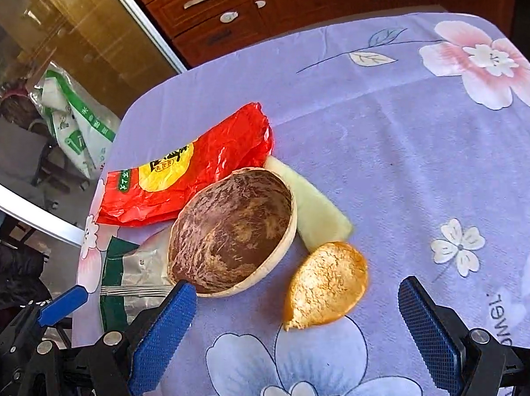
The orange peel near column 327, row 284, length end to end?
0.065 m.
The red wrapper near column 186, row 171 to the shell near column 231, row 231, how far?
0.088 m.
